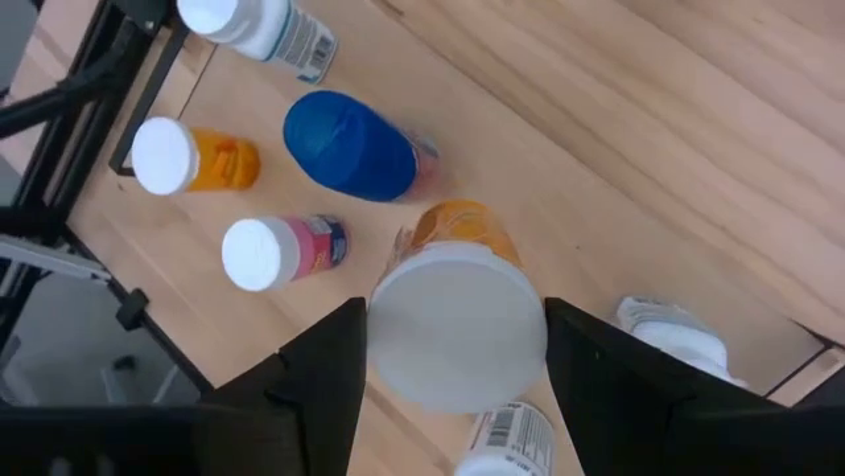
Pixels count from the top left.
Direction to move the gripper sideways, away from the white bottle at <266, 27>: right.
Relative to the small orange bottle at <186, 159>, the gripper is on the right.
The small orange bottle at <186, 159> is the target; the vertical direction the white bottle at <266, 27> needs to travel in the image is down.
